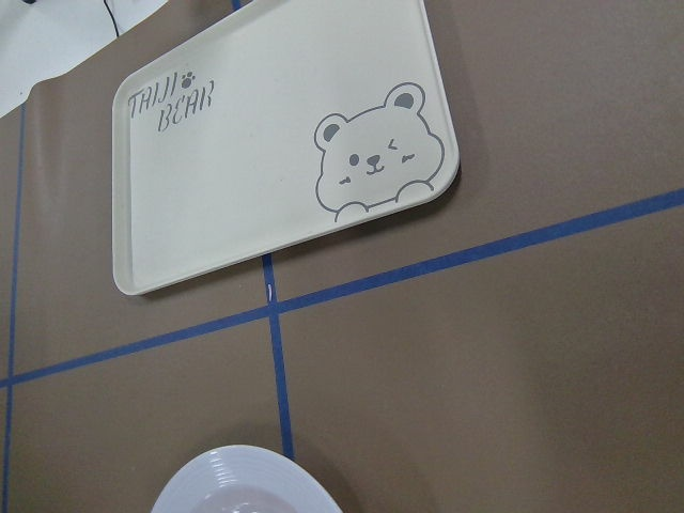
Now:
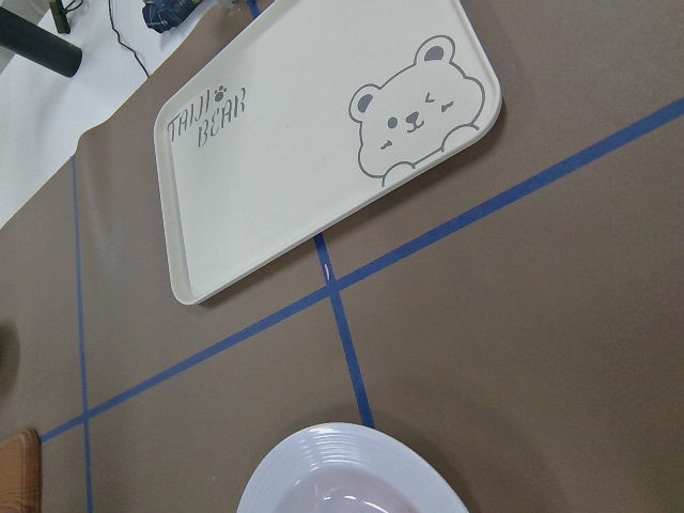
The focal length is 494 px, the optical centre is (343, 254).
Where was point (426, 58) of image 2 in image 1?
[396, 103]
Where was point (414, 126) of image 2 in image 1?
[374, 169]
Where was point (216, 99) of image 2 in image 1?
[183, 85]
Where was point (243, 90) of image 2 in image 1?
[211, 83]
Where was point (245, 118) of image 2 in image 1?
[210, 113]
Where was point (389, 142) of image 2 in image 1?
[348, 179]
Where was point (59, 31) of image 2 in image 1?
out of view
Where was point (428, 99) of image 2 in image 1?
[391, 146]
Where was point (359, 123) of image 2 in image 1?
[322, 151]
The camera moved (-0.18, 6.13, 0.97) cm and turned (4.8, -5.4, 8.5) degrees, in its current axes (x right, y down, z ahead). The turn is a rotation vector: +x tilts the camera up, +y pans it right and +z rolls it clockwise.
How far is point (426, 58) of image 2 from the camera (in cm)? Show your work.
In image 1: (396, 103)
Lens distortion: small
Without the rotation = (396, 103) rotated by (-4.8, 5.4, -8.5) degrees = (422, 136)
Disparity in y = 136 - 58 = 78 px
Pixels from centre = 136 - 254 = -118 px
Depth = (focal length · move down - pixels from centre · move ahead) / disparity = (494 · 6.13 - (-118) · 0.97) / 78 = (3028.22 - (-114.46)) / 78 = 3142.68 / 78 = 40.3 cm
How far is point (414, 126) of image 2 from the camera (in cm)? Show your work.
In image 1: (374, 169)
Lens distortion: small
Without the rotation = (374, 169) rotated by (-4.8, 5.4, -8.5) degrees = (411, 203)
Disparity in y = 203 - 126 = 77 px
Pixels from centre = 203 - 254 = -51 px
Depth = (focal length · move down - pixels from centre · move ahead) / disparity = (494 · 6.13 - (-51) · 0.97) / 77 = (3028.22 - (-49.47)) / 77 = 3077.69 / 77 = 40.0 cm
